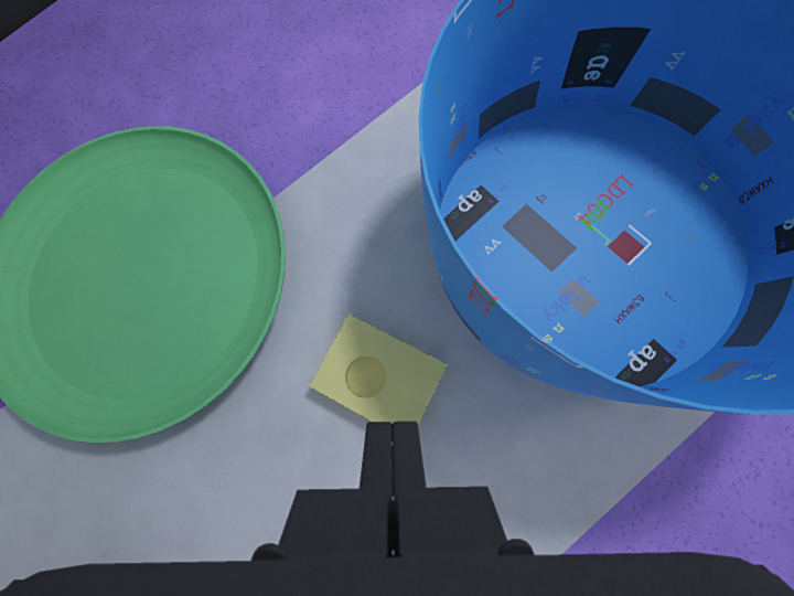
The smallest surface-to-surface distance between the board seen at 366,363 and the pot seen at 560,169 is 0.03 m.
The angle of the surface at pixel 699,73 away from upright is 4 degrees.
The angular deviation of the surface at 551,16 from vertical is 2 degrees.
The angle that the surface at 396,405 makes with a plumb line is 90 degrees.
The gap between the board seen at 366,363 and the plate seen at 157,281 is 0.04 m.
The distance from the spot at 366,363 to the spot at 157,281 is 0.18 m.
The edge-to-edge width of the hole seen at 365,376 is 0.03 m.
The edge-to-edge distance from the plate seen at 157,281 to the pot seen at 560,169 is 0.11 m.
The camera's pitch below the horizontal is 76 degrees.
